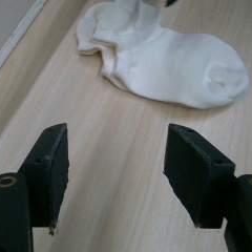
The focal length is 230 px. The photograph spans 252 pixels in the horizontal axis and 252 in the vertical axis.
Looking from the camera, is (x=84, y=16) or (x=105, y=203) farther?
(x=84, y=16)

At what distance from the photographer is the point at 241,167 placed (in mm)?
199

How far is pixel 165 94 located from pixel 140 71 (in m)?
0.03

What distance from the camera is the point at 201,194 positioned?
3.15 inches

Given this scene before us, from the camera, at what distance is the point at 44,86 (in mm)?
198

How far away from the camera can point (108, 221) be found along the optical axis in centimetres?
16.5

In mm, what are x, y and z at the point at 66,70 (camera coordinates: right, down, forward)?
(-56, -51, 208)

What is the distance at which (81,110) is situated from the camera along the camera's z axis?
0.20 meters

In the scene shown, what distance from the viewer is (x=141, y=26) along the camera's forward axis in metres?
0.24

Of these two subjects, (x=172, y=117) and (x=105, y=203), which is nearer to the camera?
(x=105, y=203)

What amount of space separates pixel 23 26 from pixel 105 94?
0.11 metres

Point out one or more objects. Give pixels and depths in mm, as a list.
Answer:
- sock (168, 67): 225 mm

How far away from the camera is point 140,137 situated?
194 mm

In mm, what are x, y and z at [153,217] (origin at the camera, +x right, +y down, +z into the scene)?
(20, 68, 172)

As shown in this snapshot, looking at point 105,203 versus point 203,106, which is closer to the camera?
point 105,203

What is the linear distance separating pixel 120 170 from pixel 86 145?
34mm

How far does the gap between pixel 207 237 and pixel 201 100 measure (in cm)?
11.2

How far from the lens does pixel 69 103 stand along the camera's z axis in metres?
0.20
